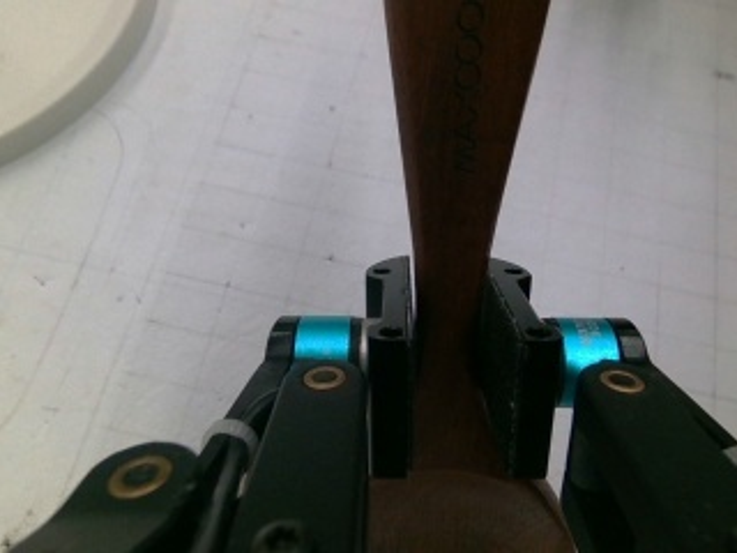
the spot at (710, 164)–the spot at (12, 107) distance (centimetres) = 29.4
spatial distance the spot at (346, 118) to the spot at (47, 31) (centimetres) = 13.1
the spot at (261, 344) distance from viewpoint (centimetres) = 18.7
